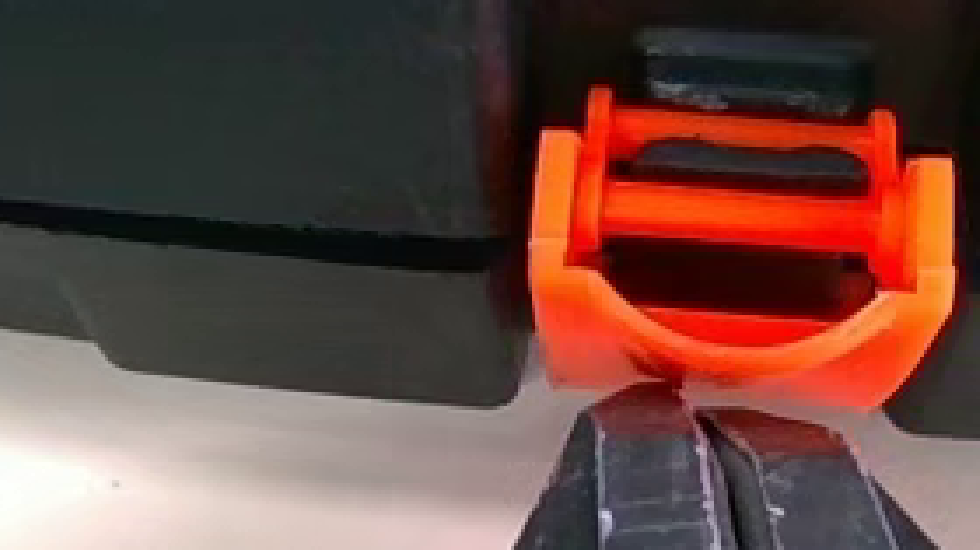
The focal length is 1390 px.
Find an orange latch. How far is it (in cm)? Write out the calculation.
Pixel: (666, 211)
Edges: (534, 233), (953, 265)
Apparent size = √((953 - 534)² + (265 - 233)²) = 420 px
True size ≈ 2.6 cm
Distance from the camera = focal length × true size / apparent size = 1390 × 2.6 / 420 = 8.6 cm
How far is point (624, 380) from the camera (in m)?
0.095
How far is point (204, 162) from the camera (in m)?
0.095
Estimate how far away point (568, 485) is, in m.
0.081
